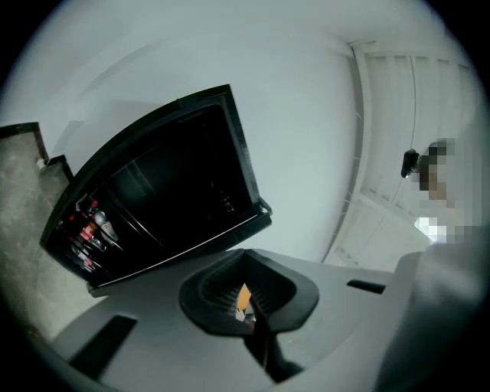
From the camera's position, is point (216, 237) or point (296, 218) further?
point (296, 218)

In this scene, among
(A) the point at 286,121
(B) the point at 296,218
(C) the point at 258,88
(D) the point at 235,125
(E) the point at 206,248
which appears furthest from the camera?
(B) the point at 296,218

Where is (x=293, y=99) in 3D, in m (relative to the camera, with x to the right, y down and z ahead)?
(0.312, -0.611, 0.587)

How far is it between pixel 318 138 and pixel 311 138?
3.66 inches

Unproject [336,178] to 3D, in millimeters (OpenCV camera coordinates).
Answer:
(1077, -189, 1149)

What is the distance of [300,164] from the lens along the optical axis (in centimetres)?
84.4

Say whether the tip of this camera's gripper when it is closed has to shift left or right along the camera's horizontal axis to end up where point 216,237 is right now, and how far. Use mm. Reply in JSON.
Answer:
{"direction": "left", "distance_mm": 99}

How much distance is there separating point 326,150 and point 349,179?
2.816 ft

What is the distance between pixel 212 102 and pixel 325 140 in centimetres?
104.3

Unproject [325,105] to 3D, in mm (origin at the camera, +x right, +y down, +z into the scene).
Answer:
(652, -719, 682)

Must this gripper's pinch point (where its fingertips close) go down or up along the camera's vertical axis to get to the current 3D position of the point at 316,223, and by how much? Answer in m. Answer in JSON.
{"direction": "down", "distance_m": 0.343}

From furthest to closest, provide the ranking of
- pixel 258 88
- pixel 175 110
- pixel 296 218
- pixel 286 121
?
1. pixel 296 218
2. pixel 286 121
3. pixel 258 88
4. pixel 175 110

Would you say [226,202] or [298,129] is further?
[298,129]

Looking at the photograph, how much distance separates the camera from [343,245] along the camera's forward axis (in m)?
1.969

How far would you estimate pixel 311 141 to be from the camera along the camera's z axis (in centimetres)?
78.4

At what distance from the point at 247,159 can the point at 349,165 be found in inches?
63.27

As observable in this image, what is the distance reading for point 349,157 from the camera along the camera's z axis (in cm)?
110.2

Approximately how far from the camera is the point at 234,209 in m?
0.394

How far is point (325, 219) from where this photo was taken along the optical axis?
1474 millimetres

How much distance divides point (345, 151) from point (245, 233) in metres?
1.438

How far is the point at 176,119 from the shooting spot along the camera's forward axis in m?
0.191

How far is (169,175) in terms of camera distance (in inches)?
19.17

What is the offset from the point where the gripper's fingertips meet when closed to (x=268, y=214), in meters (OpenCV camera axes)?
(0.067, 0.011, 0.256)

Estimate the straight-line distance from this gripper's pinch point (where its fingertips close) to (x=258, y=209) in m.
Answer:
0.266

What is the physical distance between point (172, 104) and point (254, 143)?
0.530 metres

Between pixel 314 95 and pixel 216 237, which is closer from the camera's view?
pixel 216 237

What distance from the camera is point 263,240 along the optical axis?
107.0 cm
